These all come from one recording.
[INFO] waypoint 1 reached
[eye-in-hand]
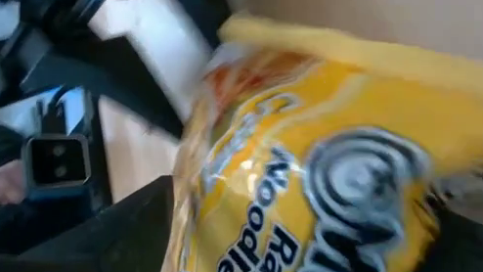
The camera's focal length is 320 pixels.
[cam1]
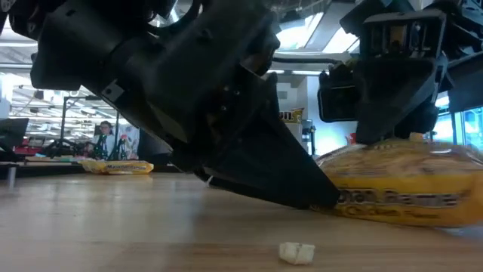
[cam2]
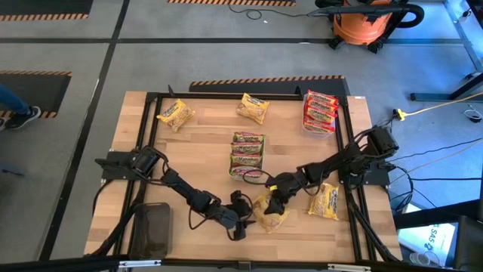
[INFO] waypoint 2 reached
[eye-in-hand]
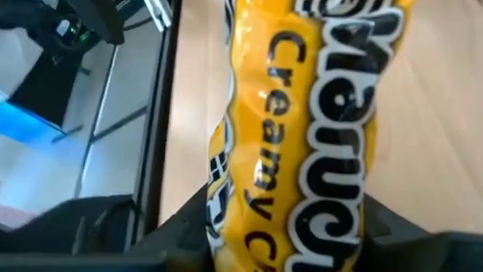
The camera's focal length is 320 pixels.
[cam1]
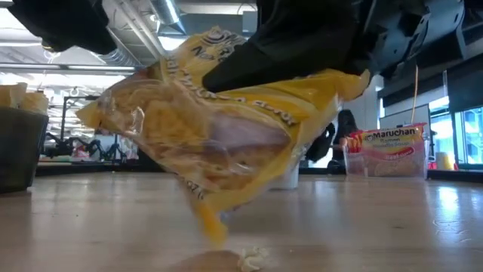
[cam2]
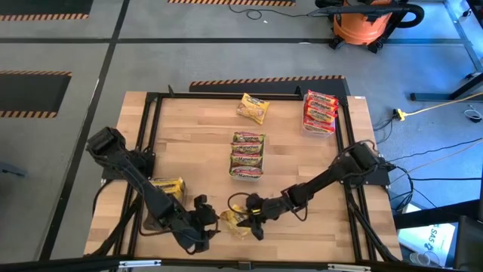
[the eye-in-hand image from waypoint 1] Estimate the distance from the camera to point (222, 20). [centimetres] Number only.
12.8
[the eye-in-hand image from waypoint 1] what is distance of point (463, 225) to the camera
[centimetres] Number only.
6.7
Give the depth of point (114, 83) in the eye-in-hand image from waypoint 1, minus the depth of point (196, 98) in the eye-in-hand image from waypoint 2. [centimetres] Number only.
-14.0
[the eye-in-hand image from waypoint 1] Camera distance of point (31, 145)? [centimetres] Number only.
23.9
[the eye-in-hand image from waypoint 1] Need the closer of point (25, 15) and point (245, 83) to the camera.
point (245, 83)
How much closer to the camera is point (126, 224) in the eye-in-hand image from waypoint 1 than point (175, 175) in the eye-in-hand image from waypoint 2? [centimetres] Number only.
18.2
